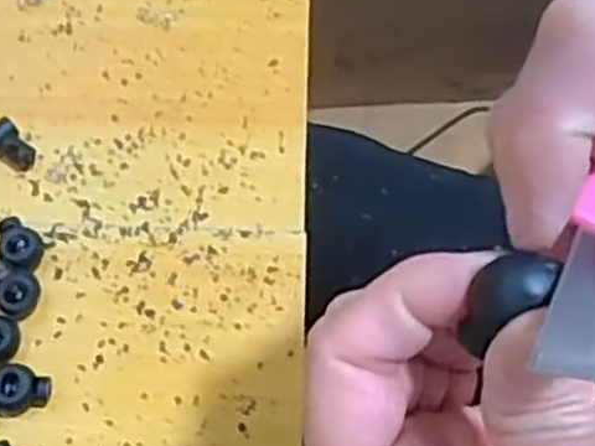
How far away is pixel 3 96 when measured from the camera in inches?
14.61

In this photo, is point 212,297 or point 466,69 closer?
point 212,297

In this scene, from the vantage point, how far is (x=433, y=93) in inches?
37.05

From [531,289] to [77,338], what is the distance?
8.24 inches

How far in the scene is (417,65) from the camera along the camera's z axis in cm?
88.5

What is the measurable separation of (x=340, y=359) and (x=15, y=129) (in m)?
0.232

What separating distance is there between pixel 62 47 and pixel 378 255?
0.166 metres

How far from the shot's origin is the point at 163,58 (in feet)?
1.245

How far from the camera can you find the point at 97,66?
377mm

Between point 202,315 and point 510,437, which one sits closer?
point 510,437

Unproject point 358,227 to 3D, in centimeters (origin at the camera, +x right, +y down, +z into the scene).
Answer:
(2.6, 0.2, 38.6)

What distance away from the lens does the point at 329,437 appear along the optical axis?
17.1 centimetres

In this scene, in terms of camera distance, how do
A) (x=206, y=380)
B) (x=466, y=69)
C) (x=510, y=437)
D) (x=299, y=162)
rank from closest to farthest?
(x=510, y=437) → (x=206, y=380) → (x=299, y=162) → (x=466, y=69)

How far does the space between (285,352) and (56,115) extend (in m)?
0.141

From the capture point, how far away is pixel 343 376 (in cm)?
17.5

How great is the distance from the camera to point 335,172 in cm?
39.6

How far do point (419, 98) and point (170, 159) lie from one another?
62.1 centimetres

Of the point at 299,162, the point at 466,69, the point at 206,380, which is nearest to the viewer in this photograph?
the point at 206,380

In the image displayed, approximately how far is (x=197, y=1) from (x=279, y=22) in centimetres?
3.8

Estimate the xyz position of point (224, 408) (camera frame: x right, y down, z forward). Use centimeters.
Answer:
(-2.7, 6.9, 32.1)

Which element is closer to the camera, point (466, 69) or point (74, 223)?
point (74, 223)

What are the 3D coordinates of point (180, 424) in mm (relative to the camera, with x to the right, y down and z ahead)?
(-43, 74, 318)

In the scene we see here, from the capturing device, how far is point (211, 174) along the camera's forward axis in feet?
1.175
